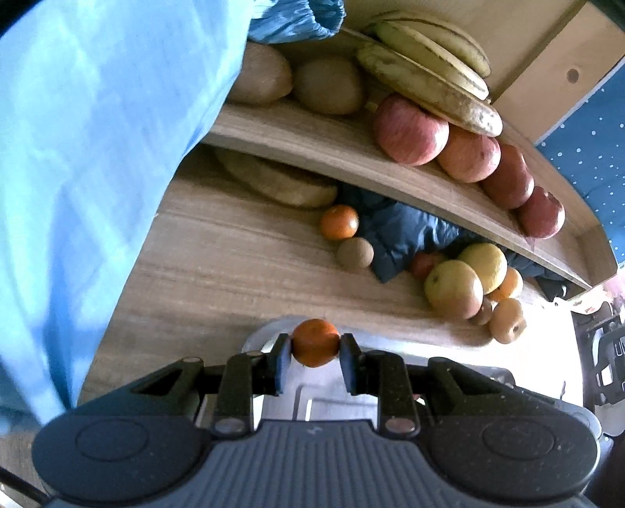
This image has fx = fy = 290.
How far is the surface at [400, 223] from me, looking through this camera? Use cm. 23.2
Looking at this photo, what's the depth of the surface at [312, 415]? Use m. 0.181
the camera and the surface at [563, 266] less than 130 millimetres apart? No.
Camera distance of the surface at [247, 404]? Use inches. 2.7
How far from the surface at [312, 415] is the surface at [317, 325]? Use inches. 3.1
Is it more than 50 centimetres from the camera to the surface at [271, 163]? No.
